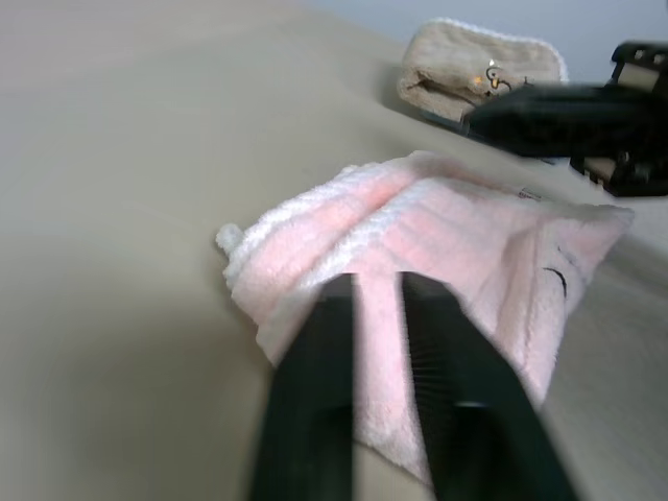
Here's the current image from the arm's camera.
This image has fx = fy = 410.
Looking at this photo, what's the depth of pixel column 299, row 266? 14.8cm
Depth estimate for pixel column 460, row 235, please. 18.9cm
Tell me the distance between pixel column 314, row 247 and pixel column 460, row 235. 7.3cm
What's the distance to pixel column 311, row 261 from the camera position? 15.1cm
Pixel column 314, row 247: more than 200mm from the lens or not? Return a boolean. False
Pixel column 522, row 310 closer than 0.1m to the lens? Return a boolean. False
